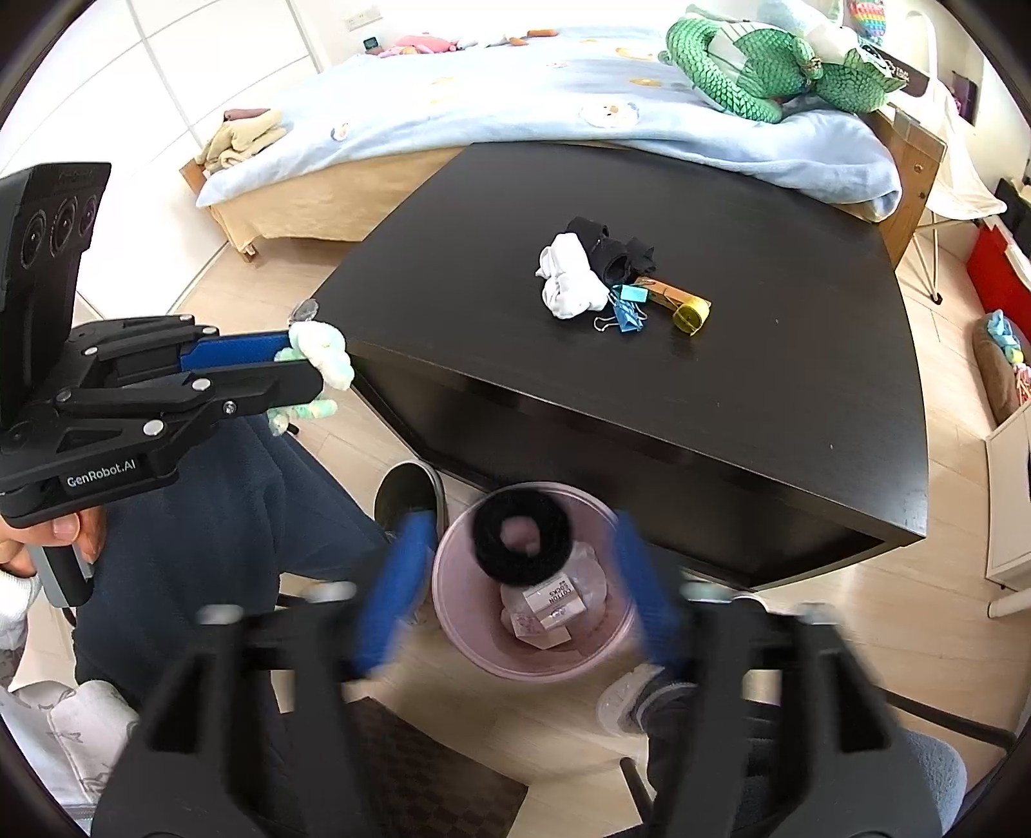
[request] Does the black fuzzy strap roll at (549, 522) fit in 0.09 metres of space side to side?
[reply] No
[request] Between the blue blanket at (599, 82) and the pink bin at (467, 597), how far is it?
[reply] 0.89 metres
